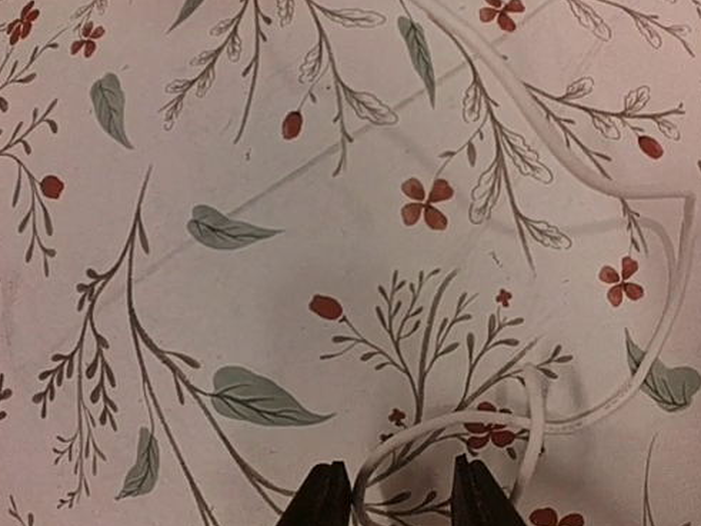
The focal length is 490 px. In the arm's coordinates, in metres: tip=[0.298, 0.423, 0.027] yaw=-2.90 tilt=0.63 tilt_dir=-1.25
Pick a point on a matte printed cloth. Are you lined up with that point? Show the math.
Matte printed cloth: pixel (253, 229)
Going straight down, the gripper lands at: (401, 459)
Error right in the image ≈ -0.037 m
Error up in the image ≈ 0.059 m
Image right, in the arm's axes = (cos(yaw), sin(yaw)) = (cos(-2.90), sin(-2.90)) = (-0.971, -0.239)
Image up, in the arm's axes = (-sin(yaw), cos(yaw)) = (0.239, -0.971)
Move = error right × image right + error up × image up = -0.037 × (-0.971, -0.239) + 0.059 × (0.239, -0.971) = (0.050, -0.048) m
Goal = tip + move = (0.298, 0.423) + (0.050, -0.048) = (0.348, 0.375) m
Distance to move = √(0.050² + (-0.048)²) = 0.069 m
Lined up (within 0.02 m)? 0.069 ≥ 0.02, so no
